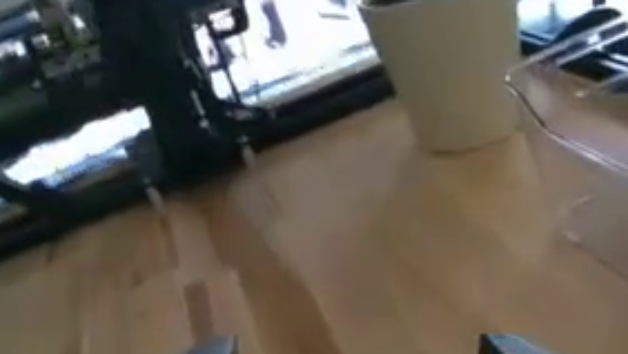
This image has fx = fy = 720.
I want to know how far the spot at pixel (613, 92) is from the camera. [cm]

63.9 centimeters

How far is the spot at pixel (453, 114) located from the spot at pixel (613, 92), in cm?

14.9 centimeters

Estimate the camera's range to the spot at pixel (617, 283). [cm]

41.3 centimeters

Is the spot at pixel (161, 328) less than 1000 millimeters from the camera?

yes

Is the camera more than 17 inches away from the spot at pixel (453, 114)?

yes

